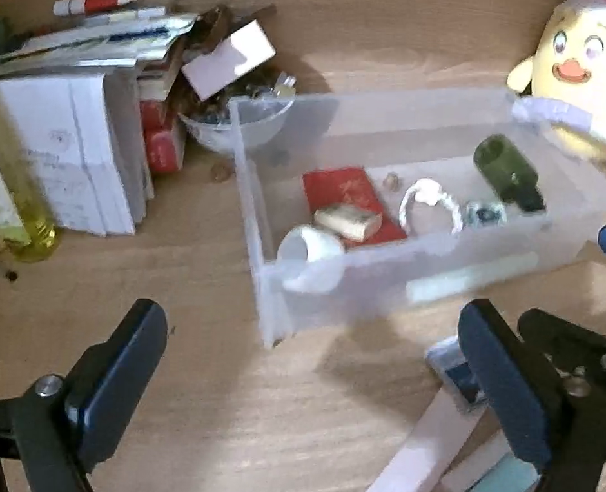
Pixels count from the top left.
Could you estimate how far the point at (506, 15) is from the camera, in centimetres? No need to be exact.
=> 35 centimetres
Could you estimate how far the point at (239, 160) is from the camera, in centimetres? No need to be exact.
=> 23 centimetres
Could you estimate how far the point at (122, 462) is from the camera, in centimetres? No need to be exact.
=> 18 centimetres
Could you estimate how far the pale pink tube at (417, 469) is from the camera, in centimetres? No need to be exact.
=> 17 centimetres
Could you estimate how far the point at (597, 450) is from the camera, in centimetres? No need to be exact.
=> 5 centimetres
